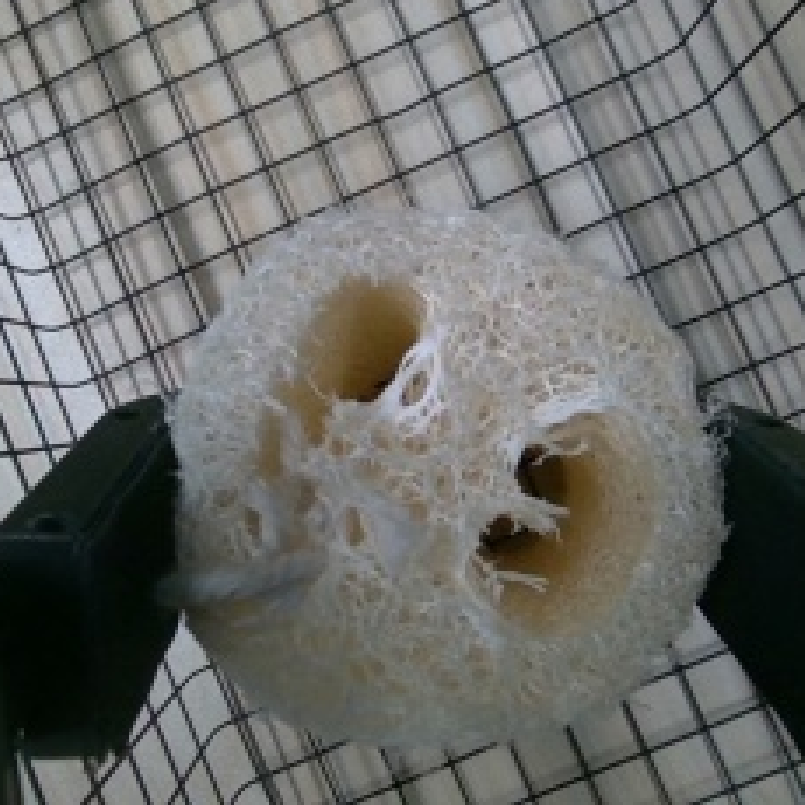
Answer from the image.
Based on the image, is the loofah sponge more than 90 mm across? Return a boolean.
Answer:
False
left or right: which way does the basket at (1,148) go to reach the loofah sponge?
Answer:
Right.
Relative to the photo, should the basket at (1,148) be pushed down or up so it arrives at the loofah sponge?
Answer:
Down.
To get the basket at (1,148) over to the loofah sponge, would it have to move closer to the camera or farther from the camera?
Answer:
Closer.
